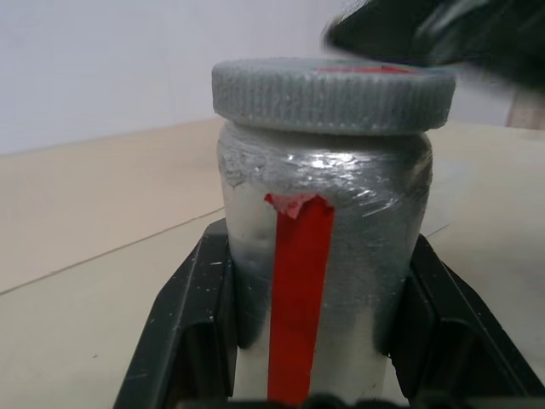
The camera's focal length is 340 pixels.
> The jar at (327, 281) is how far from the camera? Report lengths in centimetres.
6.2 centimetres
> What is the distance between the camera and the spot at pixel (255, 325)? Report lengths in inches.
2.9 inches
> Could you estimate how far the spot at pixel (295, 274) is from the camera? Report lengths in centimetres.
6.1 centimetres
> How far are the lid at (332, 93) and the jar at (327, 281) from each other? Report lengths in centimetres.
3.3 centimetres
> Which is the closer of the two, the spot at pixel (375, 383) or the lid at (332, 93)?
the lid at (332, 93)
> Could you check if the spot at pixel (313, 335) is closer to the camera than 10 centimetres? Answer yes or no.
yes
